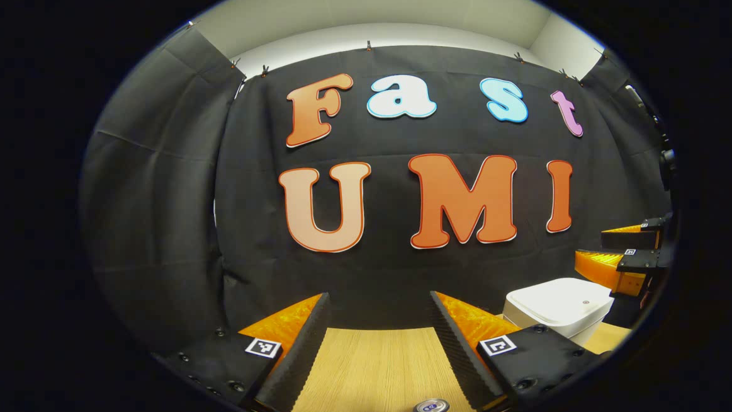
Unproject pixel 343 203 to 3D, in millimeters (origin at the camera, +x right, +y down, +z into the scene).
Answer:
(-67, -10, 608)

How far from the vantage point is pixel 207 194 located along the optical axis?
0.599 metres

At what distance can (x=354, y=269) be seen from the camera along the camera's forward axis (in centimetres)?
61.1

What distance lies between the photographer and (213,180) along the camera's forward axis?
2.081 ft

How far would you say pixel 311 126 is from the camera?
638mm

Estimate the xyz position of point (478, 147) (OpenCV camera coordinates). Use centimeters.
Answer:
(36.8, -22.2, 56.9)

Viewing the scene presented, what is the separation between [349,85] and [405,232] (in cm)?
62.8

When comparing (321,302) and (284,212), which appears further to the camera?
(284,212)

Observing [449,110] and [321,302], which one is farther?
[449,110]

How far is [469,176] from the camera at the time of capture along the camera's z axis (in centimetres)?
56.9

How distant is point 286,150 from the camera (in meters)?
0.656

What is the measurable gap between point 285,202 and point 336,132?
314mm

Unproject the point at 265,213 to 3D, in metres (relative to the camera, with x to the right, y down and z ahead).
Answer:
(-0.356, 0.030, 0.650)

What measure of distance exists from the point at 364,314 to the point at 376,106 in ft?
2.681

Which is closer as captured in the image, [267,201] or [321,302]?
[321,302]

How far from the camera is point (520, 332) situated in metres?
0.056

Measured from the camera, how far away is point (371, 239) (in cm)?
60.2

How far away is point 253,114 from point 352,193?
1.944 ft

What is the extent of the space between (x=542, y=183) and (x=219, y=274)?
1.232m

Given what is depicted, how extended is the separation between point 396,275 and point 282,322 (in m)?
0.549

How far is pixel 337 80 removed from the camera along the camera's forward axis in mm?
638
